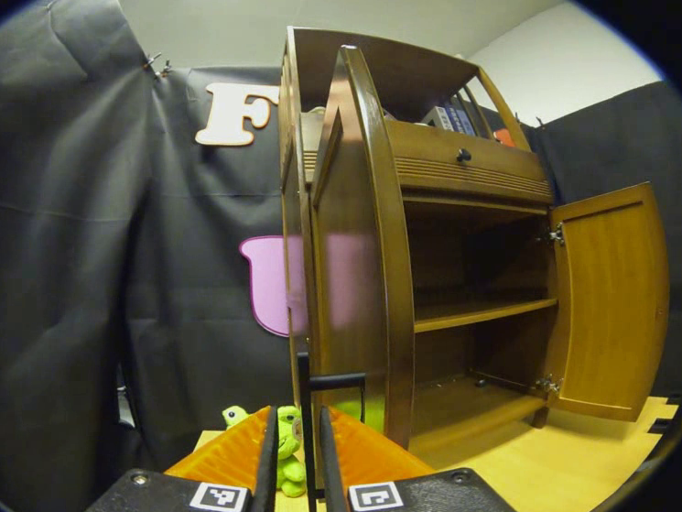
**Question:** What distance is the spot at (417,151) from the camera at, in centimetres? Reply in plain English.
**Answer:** The camera is separated from the spot at (417,151) by 44.0 cm.

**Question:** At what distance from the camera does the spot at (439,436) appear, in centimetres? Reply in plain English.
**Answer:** The range from the camera to the spot at (439,436) is 47.9 cm.

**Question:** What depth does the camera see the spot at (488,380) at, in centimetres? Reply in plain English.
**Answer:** The spot at (488,380) is at a depth of 72.3 cm.

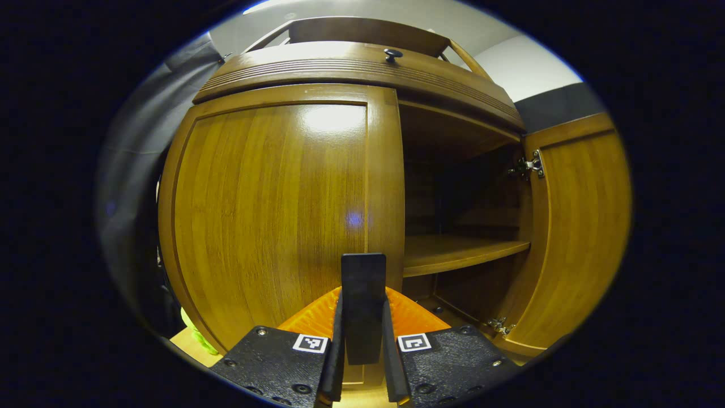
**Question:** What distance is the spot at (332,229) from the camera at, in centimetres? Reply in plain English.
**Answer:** The camera is separated from the spot at (332,229) by 13.6 cm.

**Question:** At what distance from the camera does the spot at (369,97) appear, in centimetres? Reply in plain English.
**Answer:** The range from the camera to the spot at (369,97) is 14.8 cm.

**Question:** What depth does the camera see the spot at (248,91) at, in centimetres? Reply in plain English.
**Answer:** The spot at (248,91) is at a depth of 12.9 cm.

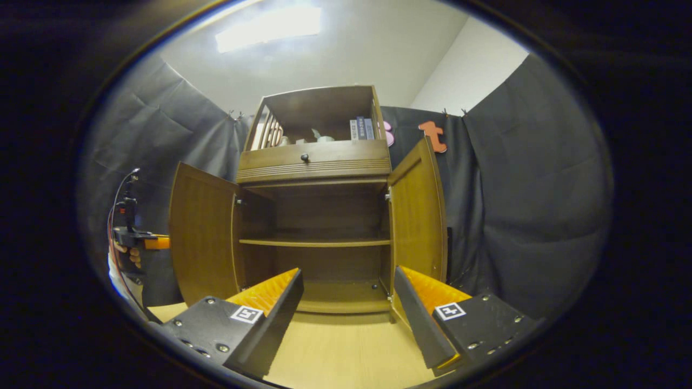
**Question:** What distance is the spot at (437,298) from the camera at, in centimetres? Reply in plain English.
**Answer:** The camera is separated from the spot at (437,298) by 8.5 cm.

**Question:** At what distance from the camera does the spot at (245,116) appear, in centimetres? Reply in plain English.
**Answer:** The range from the camera to the spot at (245,116) is 100.1 cm.

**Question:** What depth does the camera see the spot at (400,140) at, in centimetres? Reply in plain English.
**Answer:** The spot at (400,140) is at a depth of 100.2 cm.

